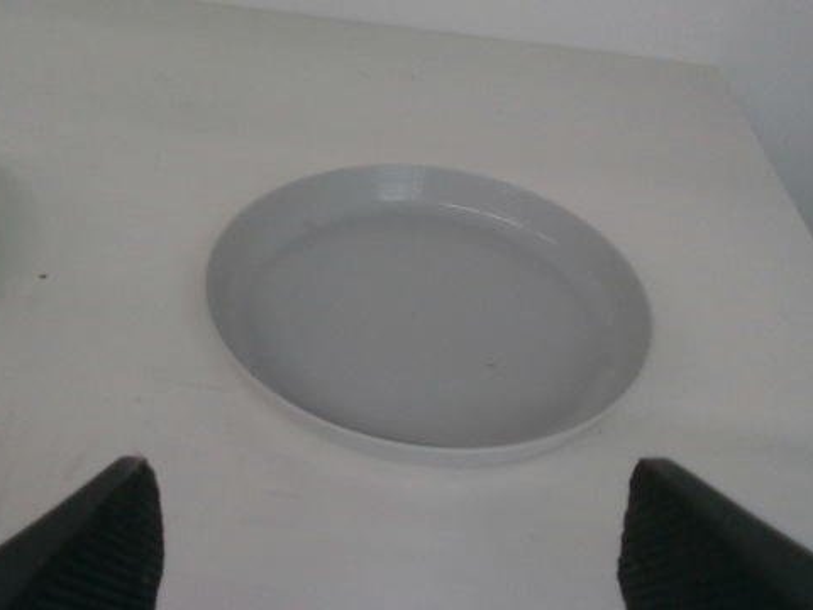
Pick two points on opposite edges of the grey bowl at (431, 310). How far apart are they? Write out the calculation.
Real span ~ 17.7 cm
Edge pixels: (207, 281), (648, 347)
Span in pixels = sqrt((648 - 207)**2 + (347 - 281)**2) = 446 px
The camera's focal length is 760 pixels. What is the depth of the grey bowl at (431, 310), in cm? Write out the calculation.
Depth = focal length * real span / span in pixels = 760 * 17.7 / 446 = 30.2 cm
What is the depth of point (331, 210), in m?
0.373
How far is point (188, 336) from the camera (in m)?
0.308
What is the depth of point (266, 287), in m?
0.334
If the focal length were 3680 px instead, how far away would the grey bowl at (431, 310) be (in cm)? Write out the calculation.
Depth = focal length * real span / span in pixels = 3680 * 17.7 / 446 = 146.0 cm
